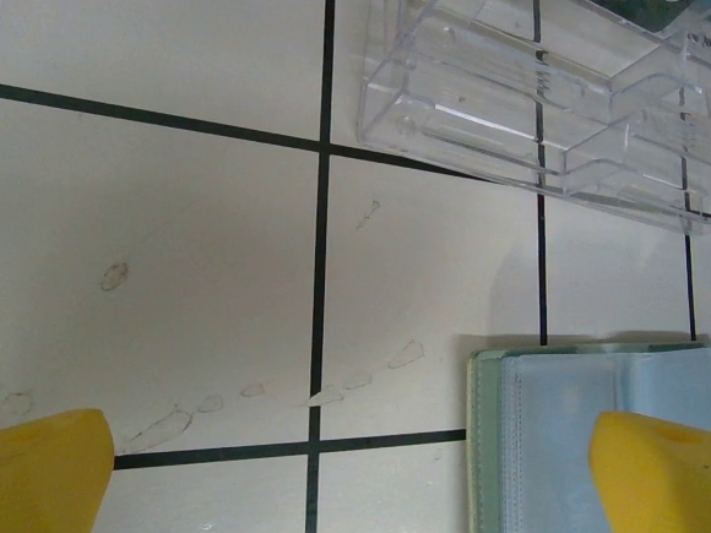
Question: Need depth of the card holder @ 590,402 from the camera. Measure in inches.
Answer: 7.7 in

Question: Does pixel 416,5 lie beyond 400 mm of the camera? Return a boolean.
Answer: false

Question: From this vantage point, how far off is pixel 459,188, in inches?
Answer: 7.5 in

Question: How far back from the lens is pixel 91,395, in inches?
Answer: 5.1 in

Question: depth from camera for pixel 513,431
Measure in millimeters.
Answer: 179 mm

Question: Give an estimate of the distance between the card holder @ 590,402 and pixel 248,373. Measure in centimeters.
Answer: 13.6 cm

